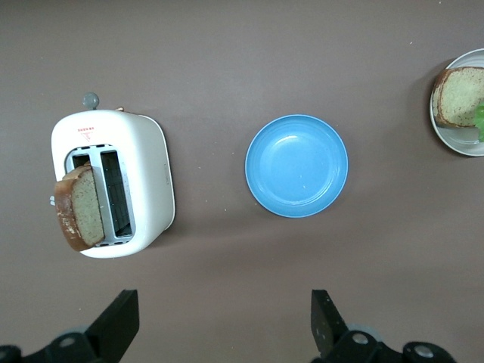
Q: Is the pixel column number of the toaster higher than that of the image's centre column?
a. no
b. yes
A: a
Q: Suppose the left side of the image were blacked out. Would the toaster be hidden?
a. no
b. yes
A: b
